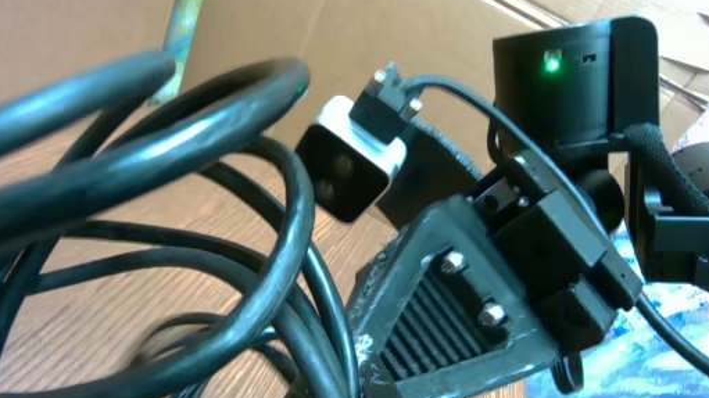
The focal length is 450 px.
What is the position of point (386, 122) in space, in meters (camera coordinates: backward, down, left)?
(-0.180, -0.030, -0.013)

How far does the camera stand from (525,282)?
0.153 metres

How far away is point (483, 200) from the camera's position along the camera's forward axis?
6.44 inches

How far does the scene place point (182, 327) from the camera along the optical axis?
49.0 centimetres

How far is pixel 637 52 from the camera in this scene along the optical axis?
199mm

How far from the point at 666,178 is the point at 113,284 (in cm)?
51.8

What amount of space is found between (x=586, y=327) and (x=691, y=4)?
0.689 meters

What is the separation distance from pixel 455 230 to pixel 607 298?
5.3cm

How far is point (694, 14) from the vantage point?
2.044 ft

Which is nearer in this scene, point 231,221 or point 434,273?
point 434,273

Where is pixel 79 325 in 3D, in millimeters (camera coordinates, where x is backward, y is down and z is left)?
(-444, 126, 275)

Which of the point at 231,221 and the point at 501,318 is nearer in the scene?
the point at 501,318

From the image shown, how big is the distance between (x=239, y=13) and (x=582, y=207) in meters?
0.804

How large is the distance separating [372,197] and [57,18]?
1.992 feet

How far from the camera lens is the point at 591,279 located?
0.147m

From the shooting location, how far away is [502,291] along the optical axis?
149mm

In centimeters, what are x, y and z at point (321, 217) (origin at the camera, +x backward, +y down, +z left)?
(-80.1, 3.2, 5.9)

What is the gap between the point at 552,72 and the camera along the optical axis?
205 mm

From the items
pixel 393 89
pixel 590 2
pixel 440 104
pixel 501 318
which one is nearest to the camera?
pixel 501 318

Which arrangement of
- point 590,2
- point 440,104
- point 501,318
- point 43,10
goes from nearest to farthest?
point 501,318 < point 43,10 < point 590,2 < point 440,104

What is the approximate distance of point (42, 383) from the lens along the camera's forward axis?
38.5cm

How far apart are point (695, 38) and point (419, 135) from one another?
66.3 cm

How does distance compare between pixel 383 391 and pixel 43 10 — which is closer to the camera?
pixel 383 391
